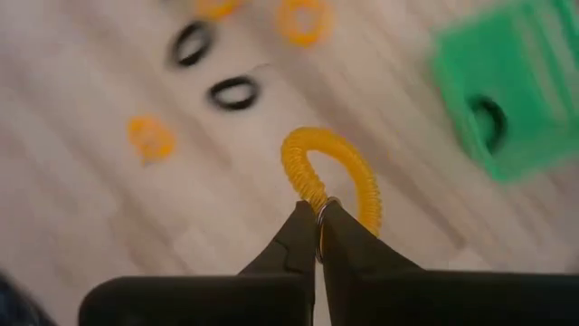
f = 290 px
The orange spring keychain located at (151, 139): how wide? 4.5 cm.
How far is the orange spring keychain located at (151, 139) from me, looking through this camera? 35.0 cm.
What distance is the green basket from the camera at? 31.3 cm.
